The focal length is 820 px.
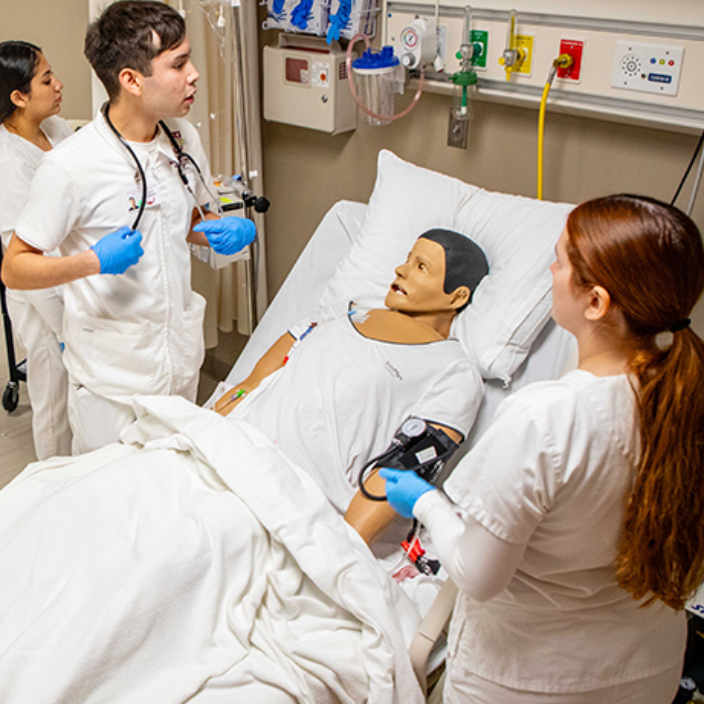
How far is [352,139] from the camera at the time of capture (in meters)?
2.61

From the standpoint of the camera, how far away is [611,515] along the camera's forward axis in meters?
1.05

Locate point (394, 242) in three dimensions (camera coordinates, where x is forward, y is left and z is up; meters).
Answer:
(2.21, -0.12, 0.30)

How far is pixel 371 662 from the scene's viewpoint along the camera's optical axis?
1.39 meters

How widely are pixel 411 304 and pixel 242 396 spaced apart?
491 millimetres

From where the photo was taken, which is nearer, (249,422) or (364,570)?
(364,570)

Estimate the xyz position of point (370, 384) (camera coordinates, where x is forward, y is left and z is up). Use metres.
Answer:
(1.91, -0.04, -0.07)

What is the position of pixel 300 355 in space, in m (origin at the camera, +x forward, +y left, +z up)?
(2.03, 0.13, -0.01)

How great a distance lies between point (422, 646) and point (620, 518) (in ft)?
1.70

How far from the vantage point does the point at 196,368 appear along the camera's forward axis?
2.20m

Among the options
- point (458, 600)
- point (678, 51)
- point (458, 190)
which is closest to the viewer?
point (458, 600)

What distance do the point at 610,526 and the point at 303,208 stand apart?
200 cm

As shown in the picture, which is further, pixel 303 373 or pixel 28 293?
pixel 28 293

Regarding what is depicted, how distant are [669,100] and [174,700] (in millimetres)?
1597

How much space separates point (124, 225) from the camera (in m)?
1.97

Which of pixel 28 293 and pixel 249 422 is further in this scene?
pixel 28 293

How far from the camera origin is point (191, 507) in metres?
1.52

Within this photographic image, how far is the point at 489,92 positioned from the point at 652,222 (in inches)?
50.3

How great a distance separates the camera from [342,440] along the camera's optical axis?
187 cm

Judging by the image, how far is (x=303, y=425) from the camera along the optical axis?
188 centimetres

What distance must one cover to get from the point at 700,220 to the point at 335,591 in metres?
1.25

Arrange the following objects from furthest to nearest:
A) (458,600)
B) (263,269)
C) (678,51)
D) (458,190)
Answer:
(263,269) > (458,190) > (678,51) > (458,600)

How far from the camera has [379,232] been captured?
2.24m
